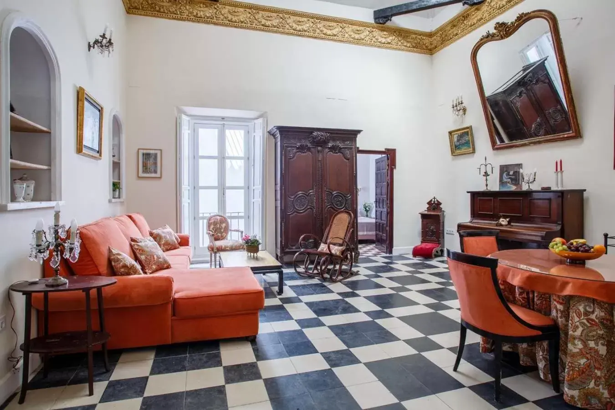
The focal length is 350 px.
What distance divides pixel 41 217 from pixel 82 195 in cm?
111

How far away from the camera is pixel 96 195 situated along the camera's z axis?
4.34 metres

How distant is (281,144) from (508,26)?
4.08 m

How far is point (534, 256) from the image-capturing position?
10.0ft

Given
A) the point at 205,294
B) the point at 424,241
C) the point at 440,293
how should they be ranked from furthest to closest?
the point at 424,241 > the point at 440,293 > the point at 205,294

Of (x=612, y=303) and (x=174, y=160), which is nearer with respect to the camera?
(x=612, y=303)

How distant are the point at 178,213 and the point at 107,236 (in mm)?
3253

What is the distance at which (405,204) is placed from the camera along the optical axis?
25.9 feet

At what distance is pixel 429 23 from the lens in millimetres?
7832

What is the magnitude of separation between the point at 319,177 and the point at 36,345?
4.94 metres

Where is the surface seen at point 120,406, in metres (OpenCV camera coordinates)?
(-1.19, 1.28, 2.23)

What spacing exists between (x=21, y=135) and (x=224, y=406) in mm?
2734

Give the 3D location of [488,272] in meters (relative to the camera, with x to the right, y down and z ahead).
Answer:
(1.17, 0.44, 2.26)

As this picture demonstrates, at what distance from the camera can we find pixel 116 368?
2.71 meters

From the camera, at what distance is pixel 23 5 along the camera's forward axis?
248cm

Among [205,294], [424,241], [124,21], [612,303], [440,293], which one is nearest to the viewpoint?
[612,303]

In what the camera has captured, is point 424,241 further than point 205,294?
Yes

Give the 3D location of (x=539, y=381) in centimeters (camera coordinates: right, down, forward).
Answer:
(170, 129, 255)

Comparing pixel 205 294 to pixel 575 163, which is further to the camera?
pixel 575 163

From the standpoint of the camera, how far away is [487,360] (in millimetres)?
2873

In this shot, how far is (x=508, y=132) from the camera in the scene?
5934 millimetres

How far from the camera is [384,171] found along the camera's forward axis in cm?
801

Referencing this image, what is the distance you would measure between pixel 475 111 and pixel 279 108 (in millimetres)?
3829
